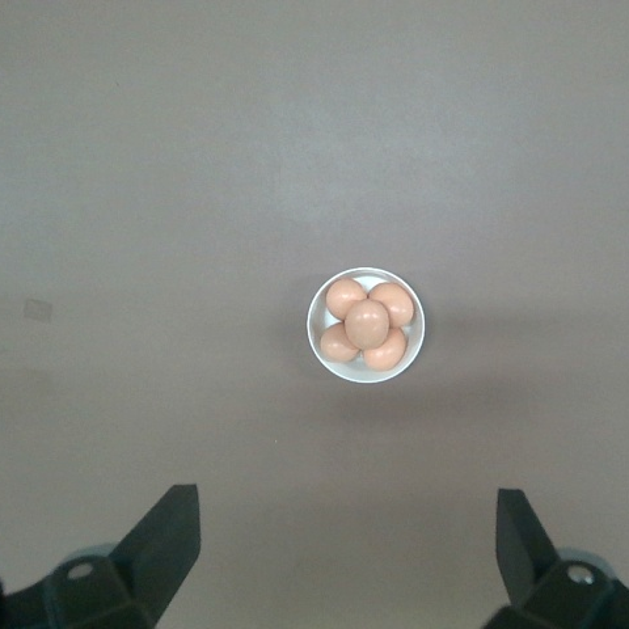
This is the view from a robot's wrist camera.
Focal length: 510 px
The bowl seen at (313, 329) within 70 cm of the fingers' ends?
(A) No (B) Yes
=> (B) Yes
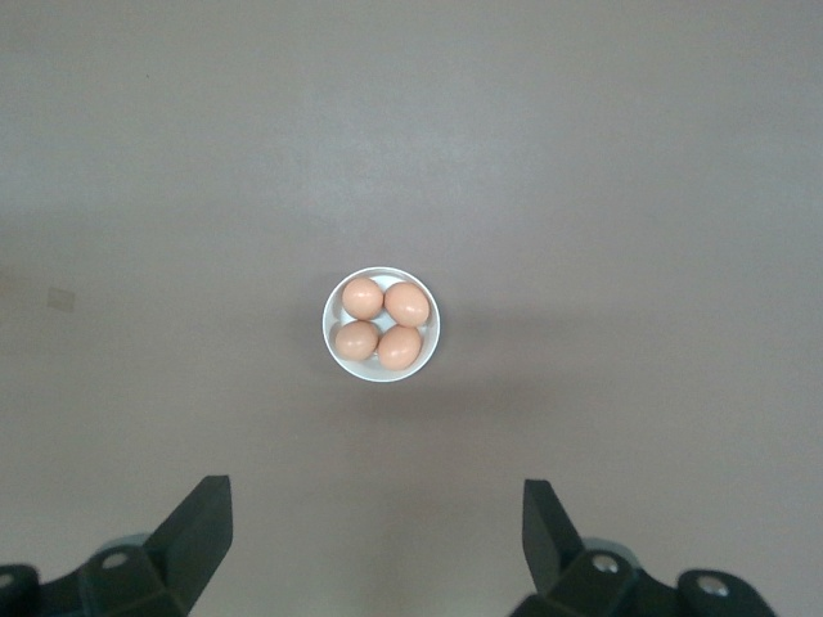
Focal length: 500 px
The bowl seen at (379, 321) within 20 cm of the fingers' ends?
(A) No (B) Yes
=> (A) No
